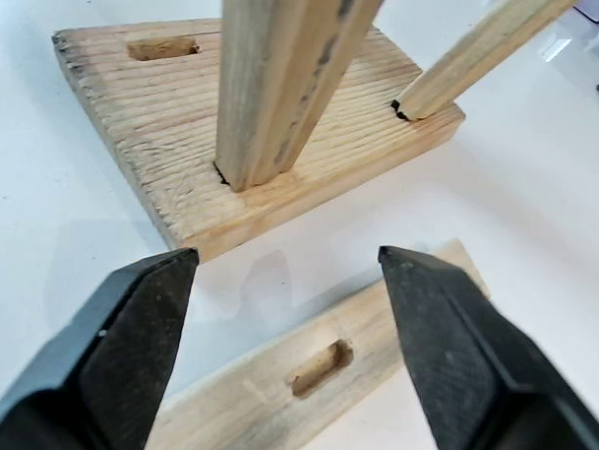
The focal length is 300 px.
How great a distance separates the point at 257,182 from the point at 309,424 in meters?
0.10

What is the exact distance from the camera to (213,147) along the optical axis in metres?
0.14

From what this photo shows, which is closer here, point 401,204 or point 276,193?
point 276,193

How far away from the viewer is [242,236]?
0.14 m

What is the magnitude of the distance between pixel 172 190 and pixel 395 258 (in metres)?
0.09

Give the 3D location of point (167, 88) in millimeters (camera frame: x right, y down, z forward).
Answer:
(-67, -70, 155)

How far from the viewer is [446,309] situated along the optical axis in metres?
0.06

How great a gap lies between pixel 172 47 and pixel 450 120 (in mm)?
185

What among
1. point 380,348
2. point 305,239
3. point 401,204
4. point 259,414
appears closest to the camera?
point 259,414

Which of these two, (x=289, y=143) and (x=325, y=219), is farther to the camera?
(x=325, y=219)

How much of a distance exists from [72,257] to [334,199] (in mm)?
133

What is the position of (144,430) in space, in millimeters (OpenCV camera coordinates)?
(-35, 47, 66)

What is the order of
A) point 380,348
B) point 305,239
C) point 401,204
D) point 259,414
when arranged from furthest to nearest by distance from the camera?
point 401,204, point 305,239, point 380,348, point 259,414

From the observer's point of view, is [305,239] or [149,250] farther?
[305,239]

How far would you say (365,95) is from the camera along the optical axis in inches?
7.95

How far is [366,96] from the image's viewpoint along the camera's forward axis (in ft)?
0.66

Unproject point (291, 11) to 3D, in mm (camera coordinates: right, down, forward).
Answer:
(-2, -51, 74)

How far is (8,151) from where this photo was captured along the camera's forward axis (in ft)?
0.44

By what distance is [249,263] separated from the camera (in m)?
0.14

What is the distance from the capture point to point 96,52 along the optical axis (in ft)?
0.50

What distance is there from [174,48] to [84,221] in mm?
113

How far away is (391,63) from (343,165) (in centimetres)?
12.1

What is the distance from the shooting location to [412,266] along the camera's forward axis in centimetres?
8.0
